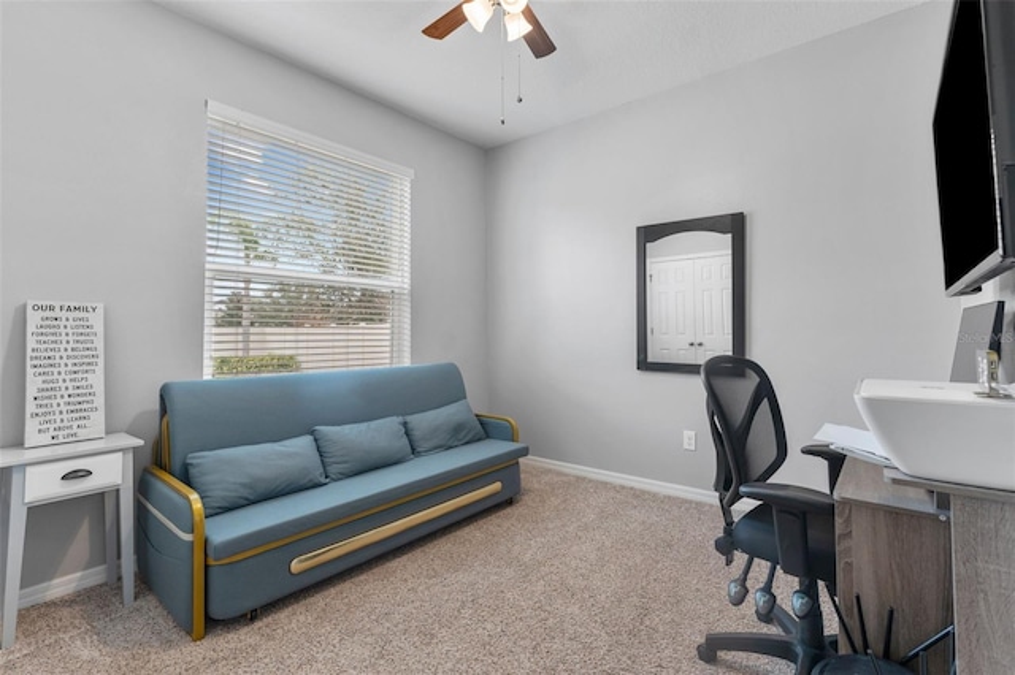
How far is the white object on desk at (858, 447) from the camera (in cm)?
120.1
